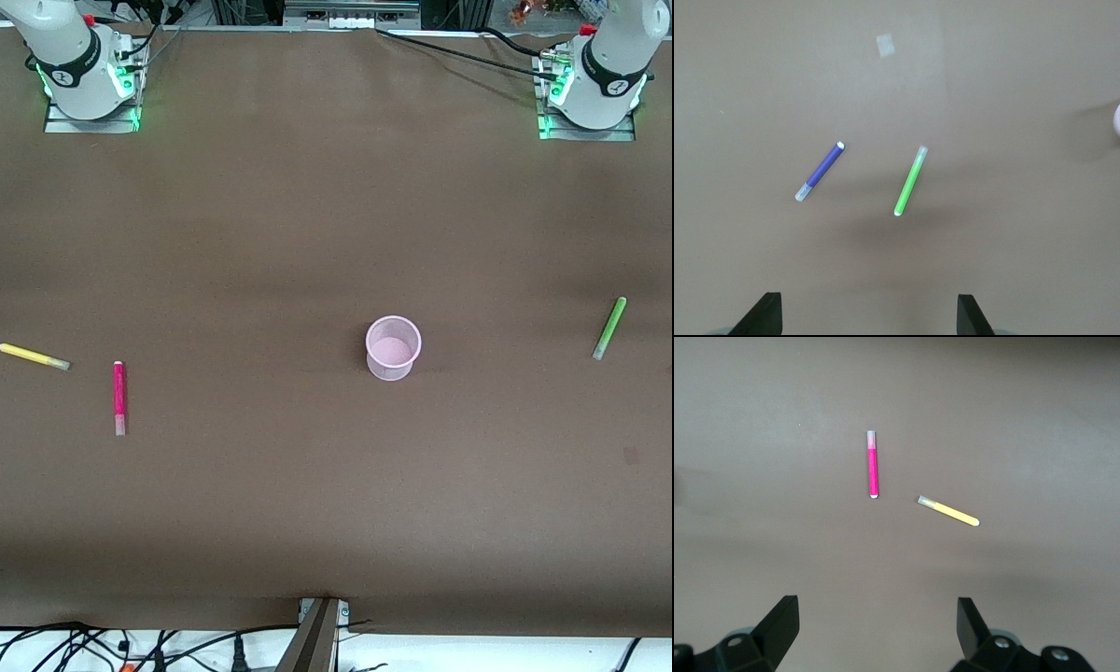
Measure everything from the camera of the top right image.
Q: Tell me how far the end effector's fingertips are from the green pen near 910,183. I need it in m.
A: 0.375
